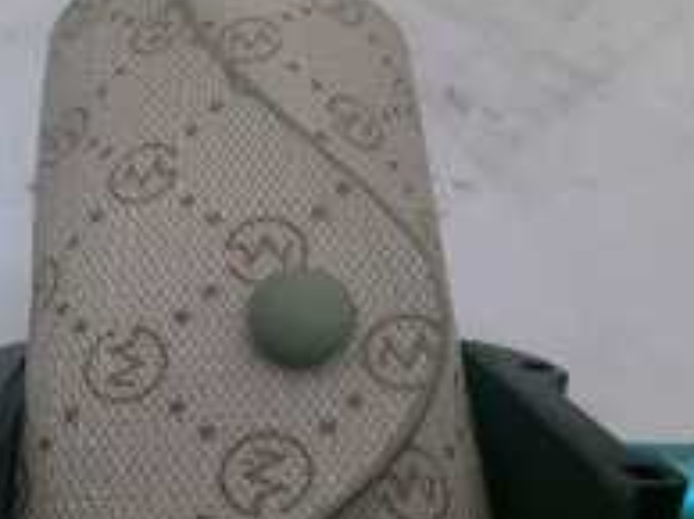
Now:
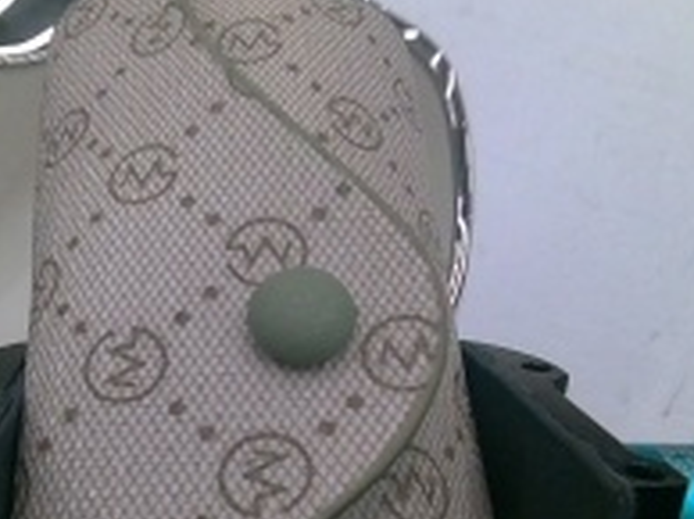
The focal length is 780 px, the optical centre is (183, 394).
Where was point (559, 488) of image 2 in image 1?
on the gripper
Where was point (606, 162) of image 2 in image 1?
out of view
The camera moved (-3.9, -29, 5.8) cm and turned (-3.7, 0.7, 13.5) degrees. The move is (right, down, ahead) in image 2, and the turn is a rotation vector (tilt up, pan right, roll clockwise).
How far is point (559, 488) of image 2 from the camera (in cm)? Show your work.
Match in image 1: it moves with the camera, so can't triangulate
Depth ≈ 8.0 cm
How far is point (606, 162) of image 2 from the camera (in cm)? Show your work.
Match in image 1: out of view, so can't triangulate
Depth ≈ 26.6 cm
